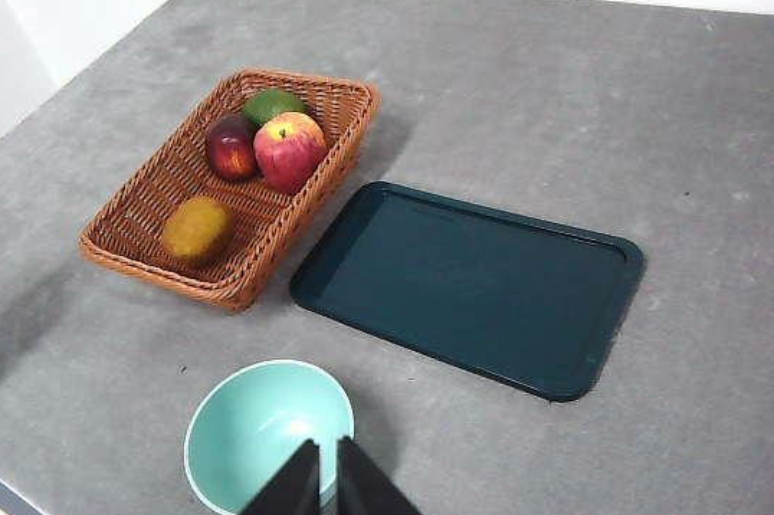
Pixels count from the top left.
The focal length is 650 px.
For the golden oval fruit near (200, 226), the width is 7 centimeters.
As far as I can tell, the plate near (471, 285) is 55 centimeters from the camera.
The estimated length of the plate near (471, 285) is 27 centimeters.
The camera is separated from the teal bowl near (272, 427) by 49 centimeters.
